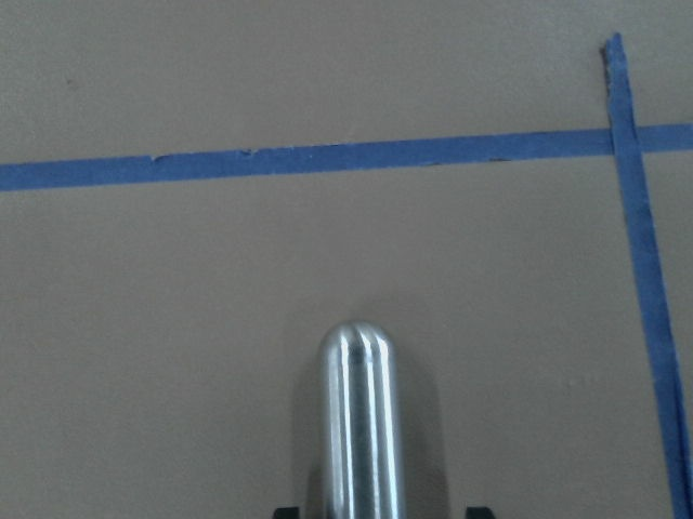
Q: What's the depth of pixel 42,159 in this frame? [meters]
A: 0.175
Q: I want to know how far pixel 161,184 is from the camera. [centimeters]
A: 17.5
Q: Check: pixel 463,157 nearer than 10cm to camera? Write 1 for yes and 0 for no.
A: 0
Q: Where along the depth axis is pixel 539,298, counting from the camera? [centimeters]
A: 17.2
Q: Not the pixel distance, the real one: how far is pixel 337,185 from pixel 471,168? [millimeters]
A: 48
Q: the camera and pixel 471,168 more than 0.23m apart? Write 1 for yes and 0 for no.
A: 0
